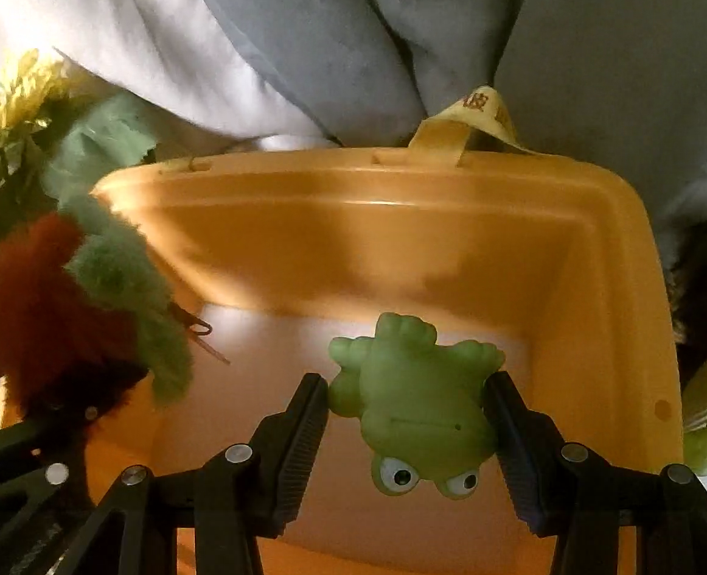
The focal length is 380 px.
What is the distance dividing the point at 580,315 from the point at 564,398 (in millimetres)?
37

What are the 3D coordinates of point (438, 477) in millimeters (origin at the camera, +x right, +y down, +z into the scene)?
(20, 48, 85)

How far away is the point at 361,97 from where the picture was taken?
0.174m

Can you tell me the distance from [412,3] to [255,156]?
10.0 cm

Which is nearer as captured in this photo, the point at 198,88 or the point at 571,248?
the point at 571,248

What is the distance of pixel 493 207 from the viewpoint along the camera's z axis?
139 mm

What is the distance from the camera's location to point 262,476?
0.244ft

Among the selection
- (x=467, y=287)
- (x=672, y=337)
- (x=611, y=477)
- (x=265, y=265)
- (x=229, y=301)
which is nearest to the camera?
(x=611, y=477)

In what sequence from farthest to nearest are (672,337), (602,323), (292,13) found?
(292,13)
(602,323)
(672,337)

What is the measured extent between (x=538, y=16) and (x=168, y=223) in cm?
21.1

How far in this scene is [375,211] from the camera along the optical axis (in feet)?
0.514

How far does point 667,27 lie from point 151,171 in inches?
9.58

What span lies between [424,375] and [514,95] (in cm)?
11.9

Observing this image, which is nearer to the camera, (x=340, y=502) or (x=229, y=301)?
(x=340, y=502)

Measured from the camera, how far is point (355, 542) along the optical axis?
0.184 metres

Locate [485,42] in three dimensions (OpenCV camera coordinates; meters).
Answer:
(0.056, -0.112, 0.137)

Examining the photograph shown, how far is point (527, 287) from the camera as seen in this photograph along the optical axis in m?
0.172

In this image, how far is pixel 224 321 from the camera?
281 millimetres

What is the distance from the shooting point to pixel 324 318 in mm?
260

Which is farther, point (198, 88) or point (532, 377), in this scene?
point (198, 88)

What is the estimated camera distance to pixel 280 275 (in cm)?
22.2

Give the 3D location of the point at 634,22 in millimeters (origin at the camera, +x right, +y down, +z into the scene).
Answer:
(85, -85, 71)

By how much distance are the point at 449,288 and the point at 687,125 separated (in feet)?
0.473
